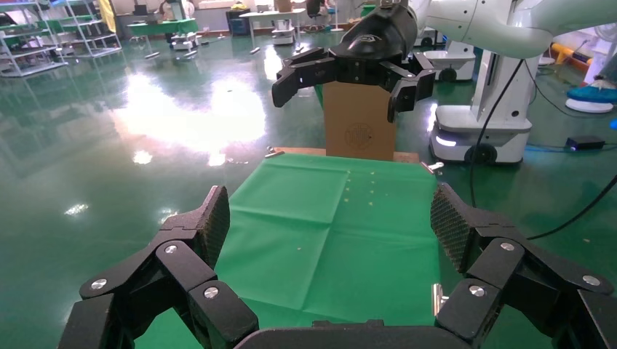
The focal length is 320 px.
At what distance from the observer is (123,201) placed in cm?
201.5

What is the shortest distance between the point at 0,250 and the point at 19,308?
50.4cm

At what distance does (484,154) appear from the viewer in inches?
77.61

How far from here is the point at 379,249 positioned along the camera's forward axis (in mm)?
721

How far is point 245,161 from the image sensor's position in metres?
2.38

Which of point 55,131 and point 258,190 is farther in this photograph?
point 55,131

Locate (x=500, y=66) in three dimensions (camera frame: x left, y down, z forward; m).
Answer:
(-1.038, -0.607, 1.701)

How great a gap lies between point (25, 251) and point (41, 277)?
0.27 m

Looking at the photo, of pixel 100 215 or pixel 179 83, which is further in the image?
pixel 179 83

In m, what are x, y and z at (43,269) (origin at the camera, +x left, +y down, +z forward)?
(1.340, 0.459, 1.580)

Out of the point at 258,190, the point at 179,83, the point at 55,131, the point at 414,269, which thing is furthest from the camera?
the point at 179,83

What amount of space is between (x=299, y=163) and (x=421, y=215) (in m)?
0.42

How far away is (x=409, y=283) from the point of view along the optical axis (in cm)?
64.4

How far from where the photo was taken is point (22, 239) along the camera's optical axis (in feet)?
5.75

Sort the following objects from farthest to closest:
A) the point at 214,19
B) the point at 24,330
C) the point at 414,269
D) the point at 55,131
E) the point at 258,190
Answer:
the point at 214,19 → the point at 55,131 → the point at 24,330 → the point at 258,190 → the point at 414,269

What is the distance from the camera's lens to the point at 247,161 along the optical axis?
2.39 metres

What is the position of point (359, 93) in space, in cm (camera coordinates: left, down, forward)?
(-23.5, -40.3, 149.8)

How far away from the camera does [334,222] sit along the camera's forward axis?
2.630 ft

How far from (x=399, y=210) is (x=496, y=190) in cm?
127.4

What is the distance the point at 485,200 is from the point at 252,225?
144.8cm

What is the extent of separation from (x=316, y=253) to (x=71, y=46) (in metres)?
6.34

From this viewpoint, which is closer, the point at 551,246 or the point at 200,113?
the point at 551,246

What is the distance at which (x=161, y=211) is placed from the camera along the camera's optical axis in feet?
6.36
